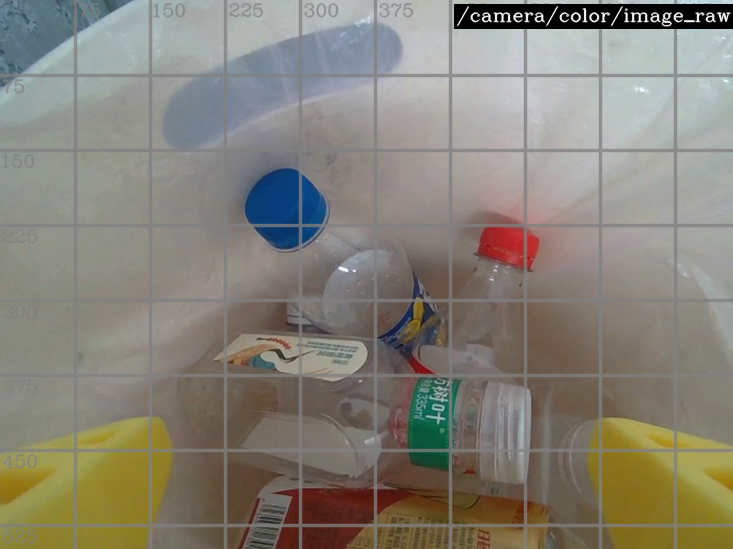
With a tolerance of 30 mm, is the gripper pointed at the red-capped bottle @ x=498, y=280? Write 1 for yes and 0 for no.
0
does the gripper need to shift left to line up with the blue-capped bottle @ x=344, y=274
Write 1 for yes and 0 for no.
1
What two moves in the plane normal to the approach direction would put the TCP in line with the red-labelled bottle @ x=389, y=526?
Right by 5 mm / down by 93 mm.
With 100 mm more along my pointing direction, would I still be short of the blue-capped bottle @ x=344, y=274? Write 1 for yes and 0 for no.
1
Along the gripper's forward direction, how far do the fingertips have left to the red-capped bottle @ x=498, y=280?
144 mm.
